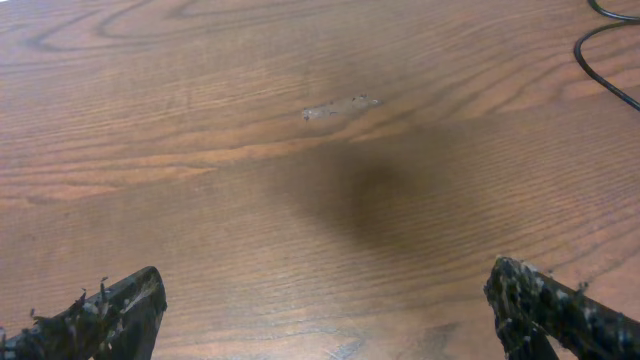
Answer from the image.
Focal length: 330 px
Question: Is pixel (24,115) nearer the camera than pixel (575,234), or is it the reverse?
Answer: pixel (575,234)

Question: Is pixel (180,303) nearer the camera than the small pale scuff at (340,106), or is it the reverse?
Answer: pixel (180,303)

Question: Is pixel (114,335) nearer the camera than pixel (463,288), or is it the reverse?
Answer: pixel (114,335)

